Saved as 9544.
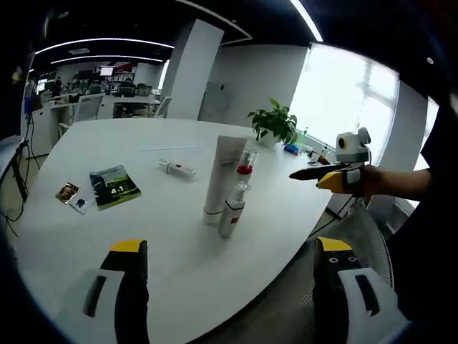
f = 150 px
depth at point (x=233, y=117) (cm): 323.6
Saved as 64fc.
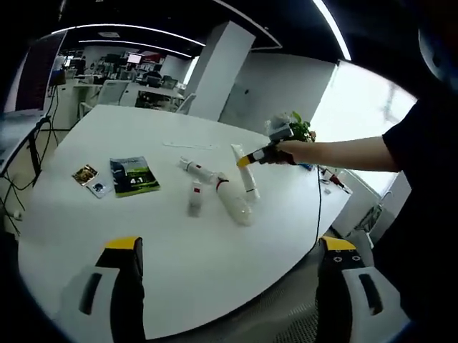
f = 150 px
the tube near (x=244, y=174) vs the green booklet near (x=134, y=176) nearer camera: green booklet
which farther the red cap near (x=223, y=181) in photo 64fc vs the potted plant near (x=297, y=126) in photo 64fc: potted plant
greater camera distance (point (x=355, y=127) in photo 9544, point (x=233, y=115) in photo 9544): point (x=233, y=115) in photo 9544
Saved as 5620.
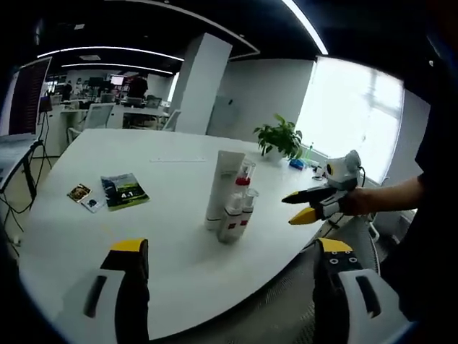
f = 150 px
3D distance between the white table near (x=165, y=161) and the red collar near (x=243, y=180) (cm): 42.9
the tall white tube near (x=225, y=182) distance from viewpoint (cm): 29.8
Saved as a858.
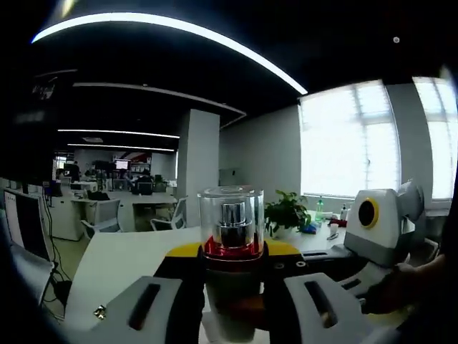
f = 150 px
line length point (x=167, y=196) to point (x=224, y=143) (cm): 228.6
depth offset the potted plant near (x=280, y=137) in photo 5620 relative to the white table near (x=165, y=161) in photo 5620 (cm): 42.6
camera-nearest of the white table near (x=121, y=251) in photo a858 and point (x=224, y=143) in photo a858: white table near (x=121, y=251) in photo a858
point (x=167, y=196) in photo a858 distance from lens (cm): 294.2
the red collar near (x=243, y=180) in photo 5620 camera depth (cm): 32.8
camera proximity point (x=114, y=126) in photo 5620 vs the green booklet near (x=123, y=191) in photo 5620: green booklet near (x=123, y=191) in photo 5620
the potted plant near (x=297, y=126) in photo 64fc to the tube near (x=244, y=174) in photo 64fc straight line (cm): 79.8
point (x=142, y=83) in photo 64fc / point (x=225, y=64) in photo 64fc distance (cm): 182.5
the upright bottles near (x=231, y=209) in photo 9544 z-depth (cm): 25.2
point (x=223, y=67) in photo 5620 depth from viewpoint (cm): 270.2
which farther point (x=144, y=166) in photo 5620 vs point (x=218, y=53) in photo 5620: point (x=218, y=53) in photo 5620
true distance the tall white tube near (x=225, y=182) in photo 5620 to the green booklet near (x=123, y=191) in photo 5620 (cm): 29.0
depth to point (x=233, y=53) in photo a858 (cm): 174.3
